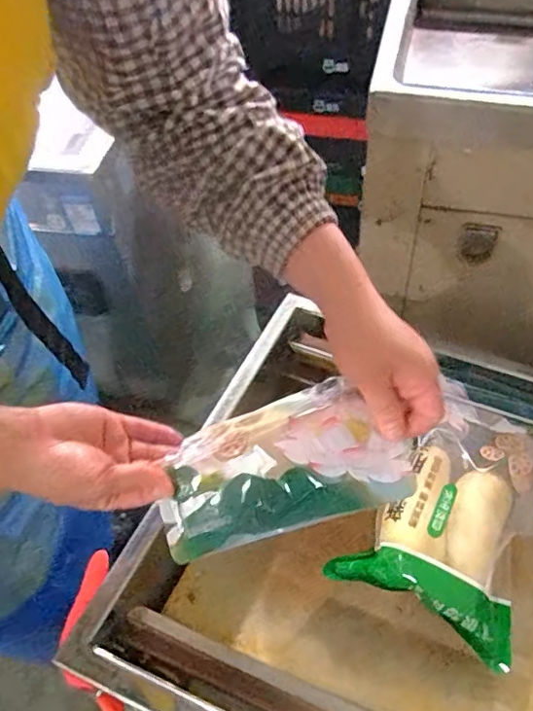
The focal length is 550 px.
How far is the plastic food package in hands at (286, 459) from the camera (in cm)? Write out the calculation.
Edge pixels: (161, 515), (411, 441)
Physical size ≈ 19.6 cm
Size in pixels = √((411 − 161)² + (515 − 441)²) = 261 px
Distance from the camera = focal length × physical size ÷ size in pixels = 550 × 19.6 ÷ 261 = 41.3 cm
